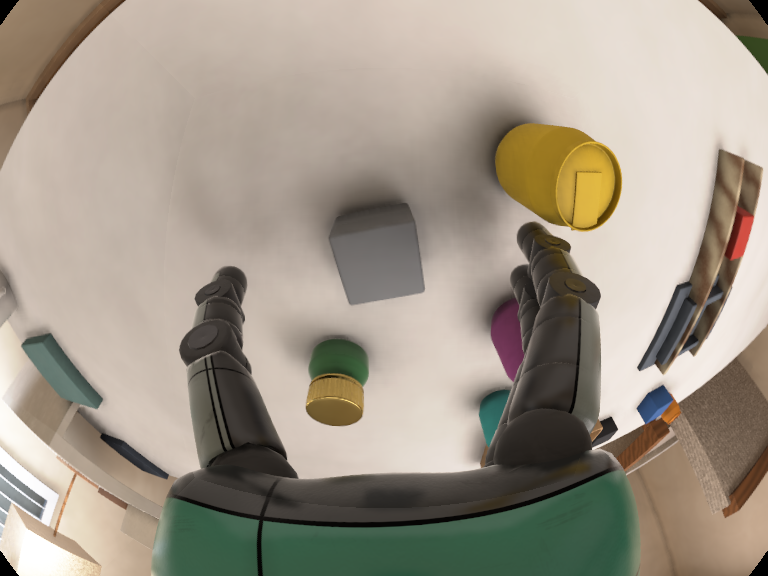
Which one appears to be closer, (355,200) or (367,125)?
(367,125)

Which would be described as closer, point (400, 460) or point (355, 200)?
point (355, 200)

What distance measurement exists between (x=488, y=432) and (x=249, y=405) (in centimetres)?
22.2

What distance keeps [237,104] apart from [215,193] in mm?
52

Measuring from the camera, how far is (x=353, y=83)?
0.109 m

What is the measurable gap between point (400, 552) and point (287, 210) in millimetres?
153

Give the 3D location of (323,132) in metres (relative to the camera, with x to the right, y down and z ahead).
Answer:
(-0.030, -0.077, 0.122)

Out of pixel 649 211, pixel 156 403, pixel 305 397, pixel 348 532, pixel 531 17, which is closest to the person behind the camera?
pixel 348 532

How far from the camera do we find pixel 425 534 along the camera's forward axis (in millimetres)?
22

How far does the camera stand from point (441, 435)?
0.285 meters

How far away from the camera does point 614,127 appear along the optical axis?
0.371 ft

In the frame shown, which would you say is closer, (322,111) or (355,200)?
(322,111)

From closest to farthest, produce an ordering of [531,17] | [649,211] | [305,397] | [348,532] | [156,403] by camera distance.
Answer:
[348,532], [531,17], [649,211], [305,397], [156,403]

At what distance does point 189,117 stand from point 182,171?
33 millimetres

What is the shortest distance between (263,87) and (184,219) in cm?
9.3

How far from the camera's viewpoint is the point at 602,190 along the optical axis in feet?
0.274

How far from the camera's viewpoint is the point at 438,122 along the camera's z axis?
4.77 inches

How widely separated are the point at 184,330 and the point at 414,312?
7.37 inches

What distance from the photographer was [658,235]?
15.3 cm

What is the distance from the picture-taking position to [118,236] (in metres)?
0.141

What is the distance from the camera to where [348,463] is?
1.067 feet

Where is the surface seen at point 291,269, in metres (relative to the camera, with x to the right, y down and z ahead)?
(-0.056, -0.011, 0.164)

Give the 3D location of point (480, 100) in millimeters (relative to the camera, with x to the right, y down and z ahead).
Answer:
(49, -95, 114)
